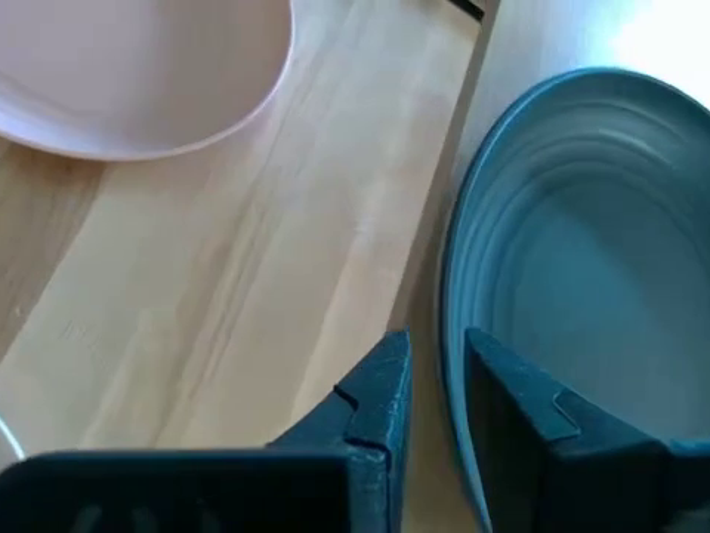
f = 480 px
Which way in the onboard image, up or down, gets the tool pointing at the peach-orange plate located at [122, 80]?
up
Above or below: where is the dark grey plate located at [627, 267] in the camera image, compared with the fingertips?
above
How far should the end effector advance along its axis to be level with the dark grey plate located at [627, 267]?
roughly 3.4 inches
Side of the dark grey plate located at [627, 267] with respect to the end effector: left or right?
right
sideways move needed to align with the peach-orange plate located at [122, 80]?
6.3 inches left
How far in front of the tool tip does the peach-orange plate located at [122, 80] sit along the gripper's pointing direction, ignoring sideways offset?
roughly 7.2 inches
